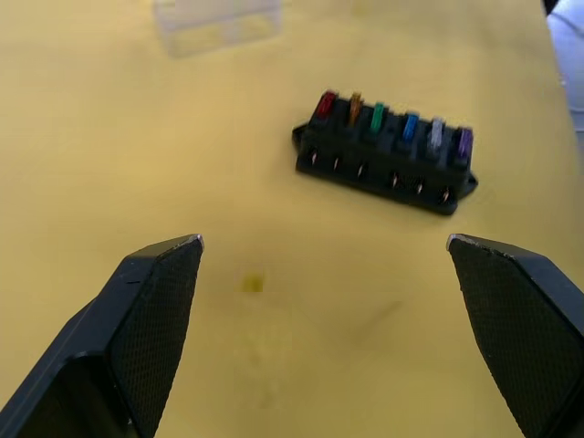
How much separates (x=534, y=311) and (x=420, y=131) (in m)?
0.149

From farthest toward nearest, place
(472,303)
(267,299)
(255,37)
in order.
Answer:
(255,37) → (267,299) → (472,303)

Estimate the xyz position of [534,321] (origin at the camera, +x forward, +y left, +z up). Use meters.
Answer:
(0.066, -0.045, -0.019)

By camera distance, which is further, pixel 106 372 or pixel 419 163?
pixel 419 163

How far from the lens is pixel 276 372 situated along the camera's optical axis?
0.492 ft

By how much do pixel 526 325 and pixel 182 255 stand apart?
7.4cm

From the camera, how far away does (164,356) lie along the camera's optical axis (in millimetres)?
74

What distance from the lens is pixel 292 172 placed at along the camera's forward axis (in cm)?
21.8

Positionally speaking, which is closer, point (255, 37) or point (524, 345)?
point (524, 345)

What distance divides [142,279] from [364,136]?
15.2cm

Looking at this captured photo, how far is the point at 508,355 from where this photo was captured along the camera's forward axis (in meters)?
0.073

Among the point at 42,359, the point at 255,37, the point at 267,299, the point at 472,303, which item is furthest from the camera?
the point at 255,37

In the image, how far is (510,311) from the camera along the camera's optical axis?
0.238 feet

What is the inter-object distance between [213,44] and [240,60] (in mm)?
30

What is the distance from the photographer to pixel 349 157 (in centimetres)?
20.2

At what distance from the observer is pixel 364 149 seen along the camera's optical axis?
0.638 ft

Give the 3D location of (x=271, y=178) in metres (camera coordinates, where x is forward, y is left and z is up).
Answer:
(0.215, 0.011, 0.024)

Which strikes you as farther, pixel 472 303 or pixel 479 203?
pixel 479 203

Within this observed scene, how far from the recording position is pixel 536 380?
0.215 ft

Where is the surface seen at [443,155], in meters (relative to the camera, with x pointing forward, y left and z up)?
(0.189, -0.081, 0.033)

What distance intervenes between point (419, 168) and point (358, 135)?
0.037 m

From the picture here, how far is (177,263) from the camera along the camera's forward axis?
8.2 centimetres
